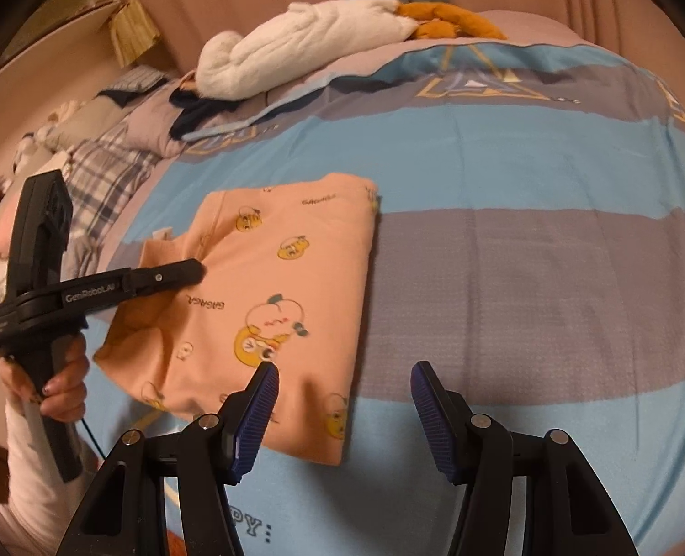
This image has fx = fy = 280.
[request] How far from the spot at pixel (141, 396) is the spot at pixel (296, 369)?
Options: 7 cm | 12 cm | 21 cm | 38 cm
[reply] 12 cm
[request] How far from the spot at pixel (530, 311) is the spot at pixel (149, 216)?
Options: 38 cm | 22 cm | 65 cm
[reply] 65 cm
[request] How far from the spot at pixel (586, 224) is the spot at pixel (123, 261)?
Options: 69 cm | 98 cm | 140 cm
[reply] 69 cm
